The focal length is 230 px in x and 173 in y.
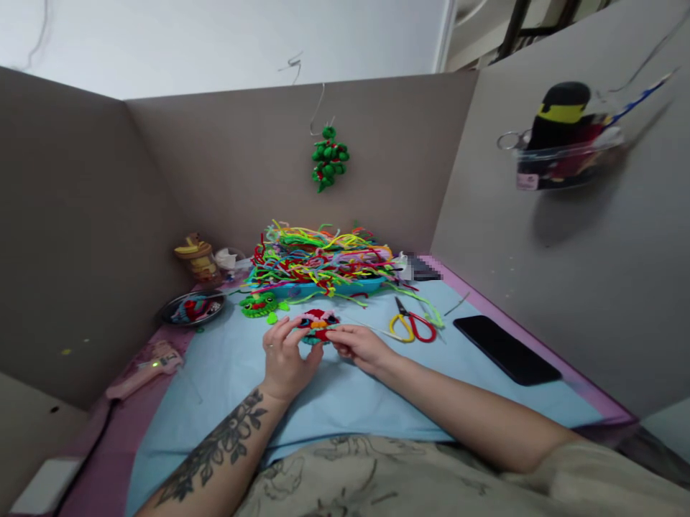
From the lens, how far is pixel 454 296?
616 mm

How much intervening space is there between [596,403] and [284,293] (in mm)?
571

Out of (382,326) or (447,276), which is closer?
(382,326)

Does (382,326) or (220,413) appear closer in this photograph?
(220,413)

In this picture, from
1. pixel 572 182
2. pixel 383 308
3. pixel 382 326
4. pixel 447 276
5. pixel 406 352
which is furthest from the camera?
pixel 447 276

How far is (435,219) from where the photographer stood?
769mm

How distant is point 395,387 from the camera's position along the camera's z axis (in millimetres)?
348

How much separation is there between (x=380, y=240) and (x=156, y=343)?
0.697 meters

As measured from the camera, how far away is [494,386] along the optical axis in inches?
15.45

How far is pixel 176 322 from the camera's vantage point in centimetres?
47.3

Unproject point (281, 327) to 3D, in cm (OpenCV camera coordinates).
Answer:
(-9.7, 13.8, 32.8)

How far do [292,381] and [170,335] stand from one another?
0.346m

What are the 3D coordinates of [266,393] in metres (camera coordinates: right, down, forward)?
(-0.111, 0.252, 0.304)

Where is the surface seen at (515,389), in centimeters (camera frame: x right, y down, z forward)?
(25.9, 27.1, 39.1)

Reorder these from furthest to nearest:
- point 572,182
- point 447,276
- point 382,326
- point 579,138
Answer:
point 447,276
point 382,326
point 572,182
point 579,138

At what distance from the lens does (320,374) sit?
0.378 meters

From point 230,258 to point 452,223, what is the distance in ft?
2.201

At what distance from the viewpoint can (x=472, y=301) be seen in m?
0.596

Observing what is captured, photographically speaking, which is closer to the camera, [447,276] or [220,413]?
[220,413]

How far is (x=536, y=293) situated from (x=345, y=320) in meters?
0.368

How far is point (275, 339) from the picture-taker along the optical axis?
31.3 centimetres

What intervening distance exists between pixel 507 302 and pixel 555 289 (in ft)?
0.355

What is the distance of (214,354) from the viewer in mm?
416
